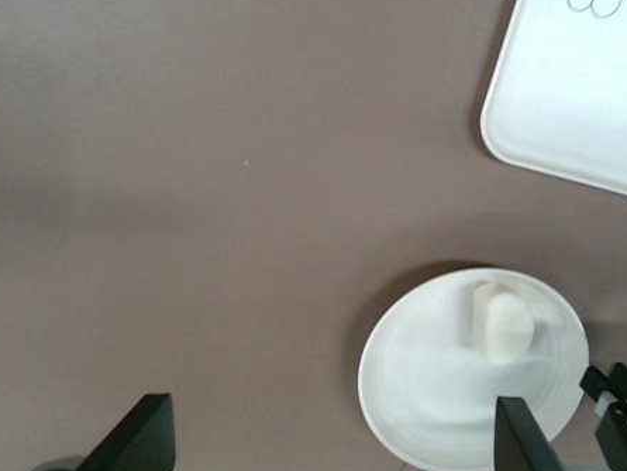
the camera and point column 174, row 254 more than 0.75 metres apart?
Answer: no
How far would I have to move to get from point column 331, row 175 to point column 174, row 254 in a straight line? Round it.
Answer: 0.14 metres
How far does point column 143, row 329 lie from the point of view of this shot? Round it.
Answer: 0.47 metres
